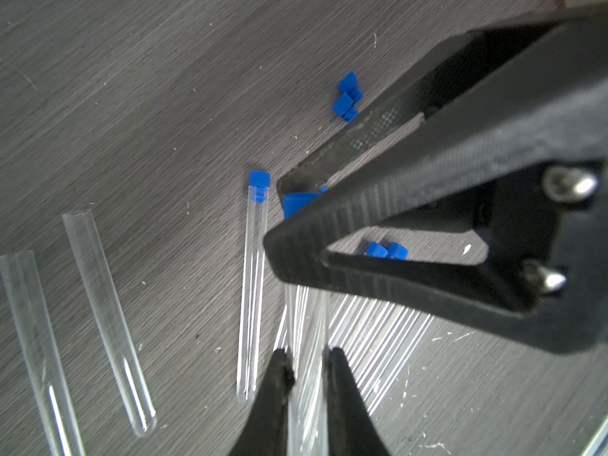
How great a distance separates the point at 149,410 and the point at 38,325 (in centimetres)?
9.2

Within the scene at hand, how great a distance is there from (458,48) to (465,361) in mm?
250

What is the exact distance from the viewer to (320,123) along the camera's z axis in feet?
0.687

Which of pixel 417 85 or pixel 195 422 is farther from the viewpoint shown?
pixel 195 422

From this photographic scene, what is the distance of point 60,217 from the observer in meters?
0.173

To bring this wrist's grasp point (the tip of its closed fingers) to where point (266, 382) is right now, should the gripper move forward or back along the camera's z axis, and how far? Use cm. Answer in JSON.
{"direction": "back", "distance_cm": 2.8}

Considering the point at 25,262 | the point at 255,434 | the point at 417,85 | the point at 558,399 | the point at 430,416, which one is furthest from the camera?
the point at 558,399

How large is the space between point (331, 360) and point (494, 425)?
0.880ft

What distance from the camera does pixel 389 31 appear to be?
0.732 ft

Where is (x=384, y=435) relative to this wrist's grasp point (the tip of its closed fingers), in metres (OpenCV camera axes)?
(0.069, 0.115, 0.122)

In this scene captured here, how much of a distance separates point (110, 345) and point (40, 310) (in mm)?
50

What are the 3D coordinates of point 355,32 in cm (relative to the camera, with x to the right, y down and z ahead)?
(4.5, -15.8, 21.7)

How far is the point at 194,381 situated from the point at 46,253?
13.2 cm

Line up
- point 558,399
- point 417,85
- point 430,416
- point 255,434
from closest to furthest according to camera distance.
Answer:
point 255,434 < point 417,85 < point 430,416 < point 558,399

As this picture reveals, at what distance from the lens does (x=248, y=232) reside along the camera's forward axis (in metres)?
0.197

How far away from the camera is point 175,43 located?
0.189m

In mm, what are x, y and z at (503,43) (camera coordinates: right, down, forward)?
(54, -47, 69)

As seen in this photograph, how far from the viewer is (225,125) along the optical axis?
195 millimetres

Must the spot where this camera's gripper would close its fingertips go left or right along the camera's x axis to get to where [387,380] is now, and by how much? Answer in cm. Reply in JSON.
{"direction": "right", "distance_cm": 7.3}

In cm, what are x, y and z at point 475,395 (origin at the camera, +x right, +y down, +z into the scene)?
(15.6, 14.2, 23.6)

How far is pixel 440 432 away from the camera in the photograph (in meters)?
0.229

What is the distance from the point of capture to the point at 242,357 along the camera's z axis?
0.639ft

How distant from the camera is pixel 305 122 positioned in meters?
0.207

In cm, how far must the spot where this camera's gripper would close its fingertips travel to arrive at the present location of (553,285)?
7.8

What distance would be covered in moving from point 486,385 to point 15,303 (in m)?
0.377

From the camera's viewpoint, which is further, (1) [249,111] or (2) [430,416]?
(2) [430,416]
